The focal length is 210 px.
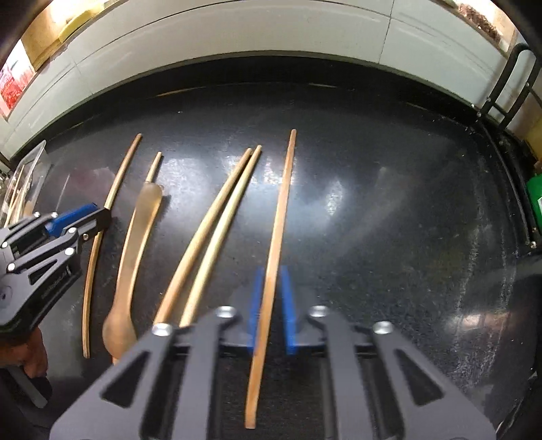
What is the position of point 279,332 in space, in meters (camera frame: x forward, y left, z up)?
(0.115, -0.004, -0.068)

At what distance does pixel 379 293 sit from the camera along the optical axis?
122 mm

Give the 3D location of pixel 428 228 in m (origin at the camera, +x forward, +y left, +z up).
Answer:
(0.138, -0.130, -0.005)

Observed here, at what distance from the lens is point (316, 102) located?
196 mm

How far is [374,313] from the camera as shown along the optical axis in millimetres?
117

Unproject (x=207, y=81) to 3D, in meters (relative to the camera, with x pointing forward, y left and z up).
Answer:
(0.213, 0.083, 0.180)

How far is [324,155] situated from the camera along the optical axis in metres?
0.17

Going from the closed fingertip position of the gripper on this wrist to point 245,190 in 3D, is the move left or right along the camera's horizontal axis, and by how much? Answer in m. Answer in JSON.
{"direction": "left", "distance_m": 0.021}

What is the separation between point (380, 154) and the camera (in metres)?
0.17

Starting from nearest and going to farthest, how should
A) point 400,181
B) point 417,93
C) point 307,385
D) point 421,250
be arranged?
1. point 307,385
2. point 421,250
3. point 400,181
4. point 417,93

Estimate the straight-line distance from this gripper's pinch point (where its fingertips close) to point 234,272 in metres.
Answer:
0.03

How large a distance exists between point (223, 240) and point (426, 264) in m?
0.15

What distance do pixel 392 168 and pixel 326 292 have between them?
0.12 m

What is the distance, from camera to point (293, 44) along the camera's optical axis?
0.575 feet

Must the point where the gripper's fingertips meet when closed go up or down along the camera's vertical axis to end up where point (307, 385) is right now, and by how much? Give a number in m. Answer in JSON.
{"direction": "down", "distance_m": 0.067}

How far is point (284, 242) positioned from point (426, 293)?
117mm

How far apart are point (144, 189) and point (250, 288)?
0.12 meters

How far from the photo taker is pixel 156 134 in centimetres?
18.5

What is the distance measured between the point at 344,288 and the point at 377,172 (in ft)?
0.33

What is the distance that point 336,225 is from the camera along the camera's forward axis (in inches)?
5.56

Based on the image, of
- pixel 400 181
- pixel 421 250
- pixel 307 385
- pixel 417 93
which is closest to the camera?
pixel 307 385

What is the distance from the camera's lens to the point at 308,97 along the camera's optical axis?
19.9 centimetres

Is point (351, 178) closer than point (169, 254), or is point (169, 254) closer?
point (169, 254)

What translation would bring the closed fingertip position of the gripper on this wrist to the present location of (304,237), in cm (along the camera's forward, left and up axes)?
(0.9, -2.1, 2.6)

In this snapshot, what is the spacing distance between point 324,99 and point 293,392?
0.27 metres

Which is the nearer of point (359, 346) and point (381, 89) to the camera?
point (359, 346)

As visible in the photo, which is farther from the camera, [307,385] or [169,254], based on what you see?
[169,254]
